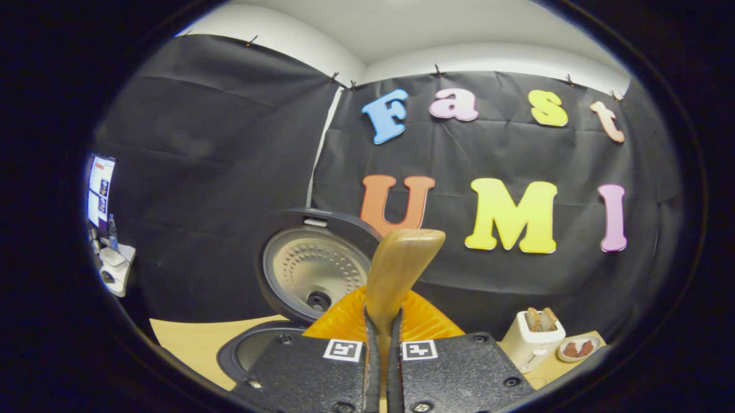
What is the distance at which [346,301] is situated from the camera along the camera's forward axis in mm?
114

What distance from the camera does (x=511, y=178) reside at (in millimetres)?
628

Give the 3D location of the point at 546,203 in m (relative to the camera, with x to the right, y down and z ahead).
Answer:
(0.664, -0.015, 0.524)

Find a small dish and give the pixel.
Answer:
[577, 347]

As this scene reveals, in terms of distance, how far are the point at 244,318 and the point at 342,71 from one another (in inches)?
92.58

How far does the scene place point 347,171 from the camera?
945 mm

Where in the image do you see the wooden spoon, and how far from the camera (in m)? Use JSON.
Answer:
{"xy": [398, 272], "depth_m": 0.095}

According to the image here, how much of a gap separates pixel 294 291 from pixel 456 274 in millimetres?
570

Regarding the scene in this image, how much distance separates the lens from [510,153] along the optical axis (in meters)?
0.641

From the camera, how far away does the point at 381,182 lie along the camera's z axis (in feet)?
2.816

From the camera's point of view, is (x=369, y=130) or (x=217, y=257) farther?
(x=369, y=130)

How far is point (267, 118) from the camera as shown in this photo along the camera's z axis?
0.879 meters

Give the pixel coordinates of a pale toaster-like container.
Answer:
(531, 340)

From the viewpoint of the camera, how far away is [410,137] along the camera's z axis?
85.4 centimetres

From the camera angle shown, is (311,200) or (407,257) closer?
(407,257)

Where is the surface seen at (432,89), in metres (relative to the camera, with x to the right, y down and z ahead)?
(0.333, -0.709, 0.849)

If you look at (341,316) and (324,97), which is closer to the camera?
(341,316)

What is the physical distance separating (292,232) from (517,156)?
846mm

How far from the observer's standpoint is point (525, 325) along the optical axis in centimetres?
30.7

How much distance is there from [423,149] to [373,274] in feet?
2.711
